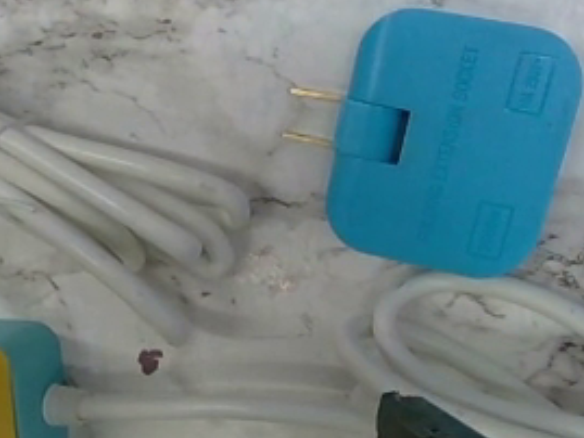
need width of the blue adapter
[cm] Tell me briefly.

Somewhere near 5.8 cm.

